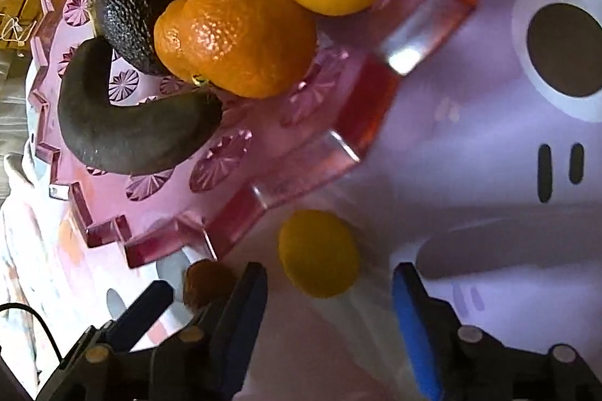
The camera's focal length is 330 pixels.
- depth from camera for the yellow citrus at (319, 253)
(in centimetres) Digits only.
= 12.3
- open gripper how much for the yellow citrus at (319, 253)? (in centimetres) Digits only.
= 3.2
